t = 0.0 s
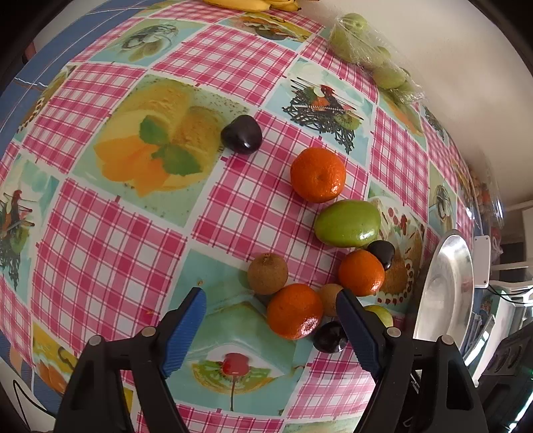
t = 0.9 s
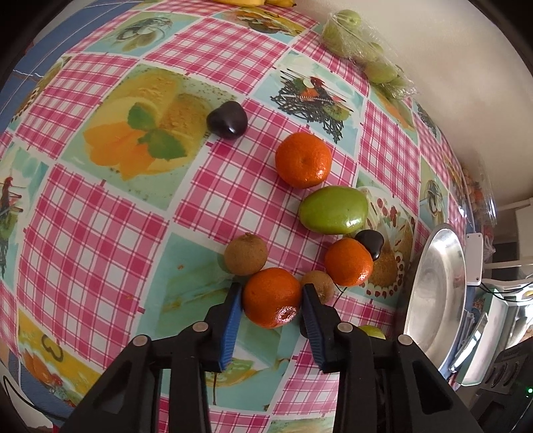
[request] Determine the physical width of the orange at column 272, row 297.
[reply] 1.3in
